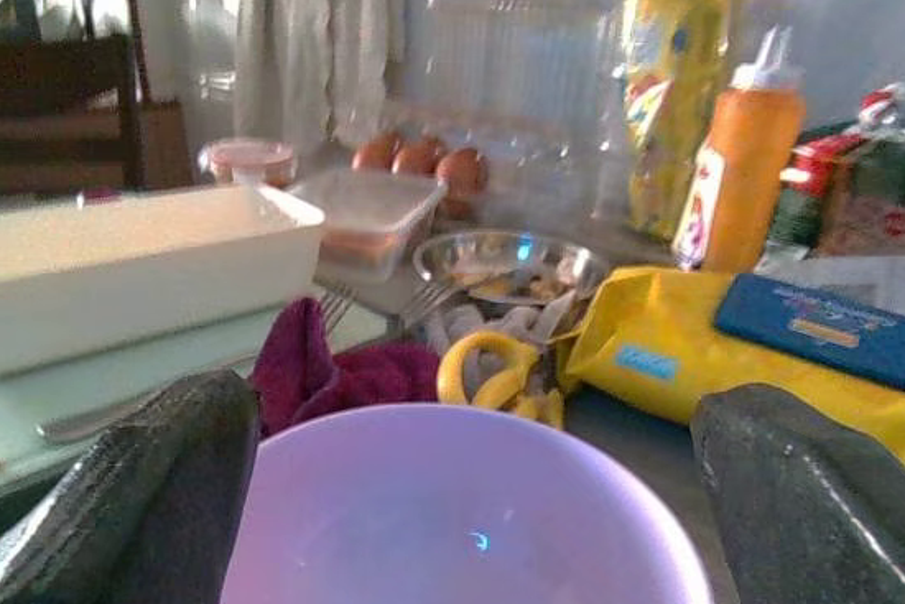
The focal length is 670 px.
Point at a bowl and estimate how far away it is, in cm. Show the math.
Position in the image: (538, 267)
Edges: (415, 268), (609, 268)
Apparent span = 609 - 415 = 194 px
Physical span ≈ 13.8 cm
Depth = focal length · physical span / apparent span = 670 · 13.8 / 194 = 47.7 cm
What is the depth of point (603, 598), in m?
0.20
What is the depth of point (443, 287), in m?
0.42
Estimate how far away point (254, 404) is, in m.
0.10
